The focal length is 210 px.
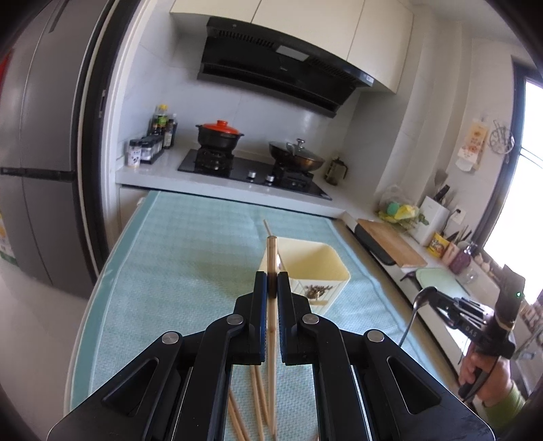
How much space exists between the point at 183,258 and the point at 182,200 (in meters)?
0.309

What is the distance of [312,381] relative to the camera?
29.2 centimetres

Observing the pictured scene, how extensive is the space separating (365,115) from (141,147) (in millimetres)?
1321

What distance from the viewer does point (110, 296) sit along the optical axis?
1.013ft

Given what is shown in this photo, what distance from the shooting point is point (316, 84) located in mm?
1000

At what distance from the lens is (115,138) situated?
0.560 meters

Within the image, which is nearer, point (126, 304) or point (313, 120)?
point (126, 304)

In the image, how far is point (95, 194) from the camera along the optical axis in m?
0.591

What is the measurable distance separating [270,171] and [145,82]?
82.4 centimetres

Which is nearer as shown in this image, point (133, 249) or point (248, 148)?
point (133, 249)

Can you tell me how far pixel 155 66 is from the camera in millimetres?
672

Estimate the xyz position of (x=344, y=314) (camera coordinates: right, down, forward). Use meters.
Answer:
(0.188, 0.225, 0.470)

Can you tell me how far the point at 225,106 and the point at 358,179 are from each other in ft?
3.077

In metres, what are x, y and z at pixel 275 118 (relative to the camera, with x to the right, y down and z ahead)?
(0.033, -0.679, 1.220)

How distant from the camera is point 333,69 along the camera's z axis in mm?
853

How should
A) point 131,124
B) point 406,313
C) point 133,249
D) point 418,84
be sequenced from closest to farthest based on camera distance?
point 133,249, point 406,313, point 131,124, point 418,84

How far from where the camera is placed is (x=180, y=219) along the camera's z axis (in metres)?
0.615

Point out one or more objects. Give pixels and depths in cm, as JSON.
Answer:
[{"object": "chopstick", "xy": [270, 257], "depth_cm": 13.9}]
